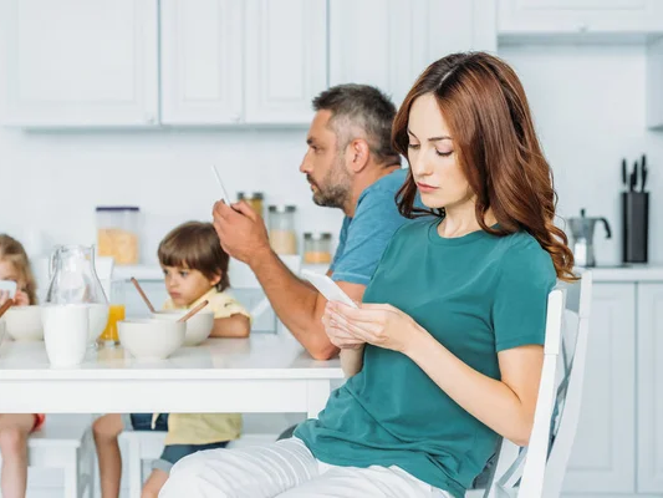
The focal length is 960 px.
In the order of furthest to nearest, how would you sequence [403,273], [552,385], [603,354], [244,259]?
[603,354] > [244,259] > [403,273] > [552,385]

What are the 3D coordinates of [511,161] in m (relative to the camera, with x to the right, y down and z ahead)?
(0.26, -0.13, 1.41)

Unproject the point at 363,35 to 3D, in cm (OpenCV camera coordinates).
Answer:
(12, -78, 351)

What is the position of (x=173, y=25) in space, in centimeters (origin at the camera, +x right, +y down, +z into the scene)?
(-58, -82, 354)

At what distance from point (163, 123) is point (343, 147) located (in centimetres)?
156

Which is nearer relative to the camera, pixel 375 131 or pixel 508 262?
pixel 508 262

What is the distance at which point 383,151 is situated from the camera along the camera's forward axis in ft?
7.35

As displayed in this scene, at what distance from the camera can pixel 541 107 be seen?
151 inches

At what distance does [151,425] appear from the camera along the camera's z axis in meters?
2.44

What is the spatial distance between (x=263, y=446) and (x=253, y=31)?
233cm

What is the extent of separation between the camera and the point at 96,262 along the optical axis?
263cm

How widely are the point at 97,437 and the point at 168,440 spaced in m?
0.29

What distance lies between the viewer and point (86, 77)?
3565mm

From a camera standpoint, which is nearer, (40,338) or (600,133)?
(40,338)

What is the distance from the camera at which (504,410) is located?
51.9 inches

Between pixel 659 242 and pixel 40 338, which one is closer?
pixel 40 338

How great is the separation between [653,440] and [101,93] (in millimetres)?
2330

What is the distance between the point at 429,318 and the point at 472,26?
2280 mm

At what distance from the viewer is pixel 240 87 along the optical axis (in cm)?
355

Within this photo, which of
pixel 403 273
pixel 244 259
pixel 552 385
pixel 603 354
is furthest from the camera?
pixel 603 354

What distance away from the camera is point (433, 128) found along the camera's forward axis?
56.4 inches

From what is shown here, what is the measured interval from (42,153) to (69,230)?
33 centimetres

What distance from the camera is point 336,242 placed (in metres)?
3.84
